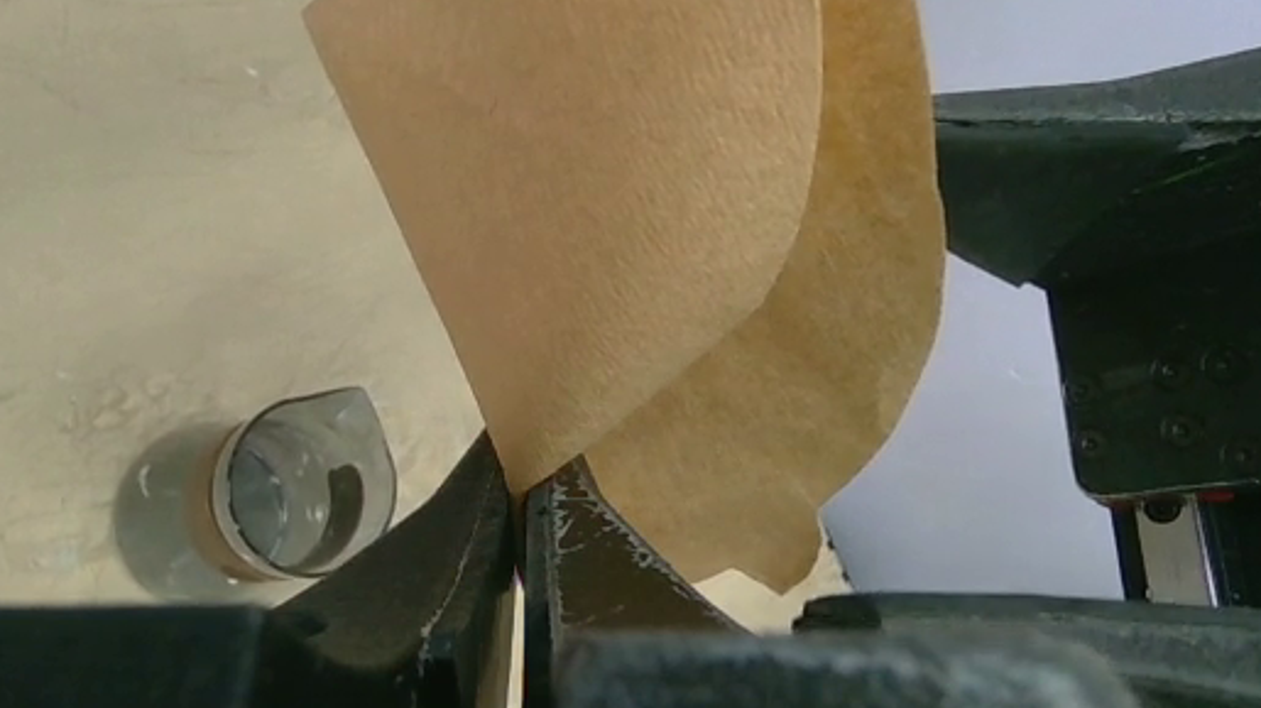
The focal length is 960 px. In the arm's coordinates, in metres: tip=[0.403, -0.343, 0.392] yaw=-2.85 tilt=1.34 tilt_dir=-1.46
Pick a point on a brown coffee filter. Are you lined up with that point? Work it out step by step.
Brown coffee filter: at (625, 64)
Spot straight below the gripper: (527, 440)
Gap right in the image ≈ -0.029 m (as if seen from straight overhead; perspective puts the point's pixel right of the landing spot)
Gap up in the image ≈ 0.023 m
Image right, in the arm's axes = (cos(yaw), sin(yaw)) = (cos(-2.85), sin(-2.85)) = (-0.958, -0.287)
Image up, in the arm's axes = (-sin(yaw), cos(yaw)) = (0.287, -0.958)
Move = gap right × image right + gap up × image up = -0.029 × (-0.958, -0.287) + 0.023 × (0.287, -0.958) = (0.034, -0.014) m
Goal = tip + move = (0.403, -0.343) + (0.034, -0.014) = (0.437, -0.357) m
Length of the move = √(0.034² + (-0.014)²) = 0.037 m
Lined up (within 0.02 m)? 0.037 ≥ 0.02, so no
